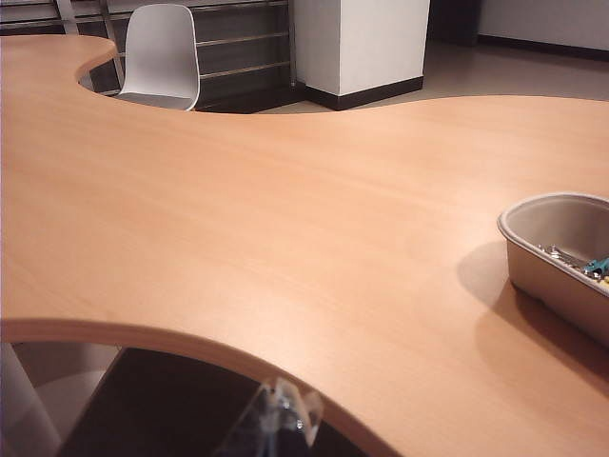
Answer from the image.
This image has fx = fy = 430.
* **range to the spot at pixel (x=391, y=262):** 365 millimetres.
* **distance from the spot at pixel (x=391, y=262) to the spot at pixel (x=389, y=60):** 3120 millimetres.
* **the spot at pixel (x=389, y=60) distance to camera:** 3172 millimetres.
